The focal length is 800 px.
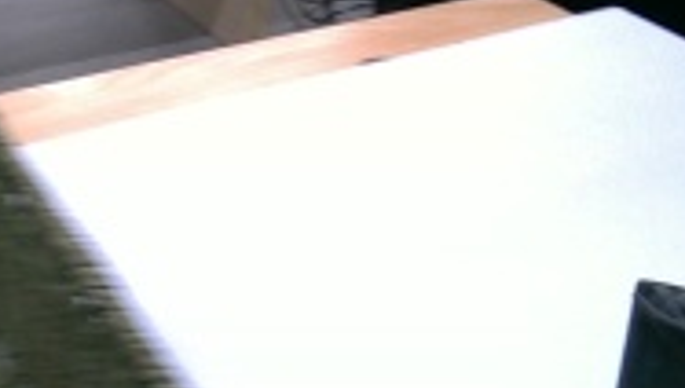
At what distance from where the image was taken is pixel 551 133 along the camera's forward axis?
1.856ft

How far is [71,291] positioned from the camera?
21.1 centimetres

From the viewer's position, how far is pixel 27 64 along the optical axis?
5.678 feet

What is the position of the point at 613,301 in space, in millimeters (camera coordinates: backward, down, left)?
(-429, 56, -134)

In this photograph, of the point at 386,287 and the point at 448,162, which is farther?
the point at 448,162

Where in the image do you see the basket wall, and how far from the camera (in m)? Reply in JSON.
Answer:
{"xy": [56, 291], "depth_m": 0.222}

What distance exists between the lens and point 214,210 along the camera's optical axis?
427 millimetres

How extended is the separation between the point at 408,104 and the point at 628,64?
0.212 m

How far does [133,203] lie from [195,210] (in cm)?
3.4

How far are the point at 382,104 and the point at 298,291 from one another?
0.206 meters

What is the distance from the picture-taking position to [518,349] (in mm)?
386

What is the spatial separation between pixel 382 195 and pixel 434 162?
0.179ft

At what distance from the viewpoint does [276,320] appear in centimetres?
36.7

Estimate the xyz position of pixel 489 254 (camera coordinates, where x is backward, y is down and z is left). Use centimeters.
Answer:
(-44.2, 3.3, -7.5)

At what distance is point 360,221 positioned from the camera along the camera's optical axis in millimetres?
444

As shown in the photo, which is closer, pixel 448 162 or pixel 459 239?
pixel 459 239

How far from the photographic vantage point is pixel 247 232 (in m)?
0.417
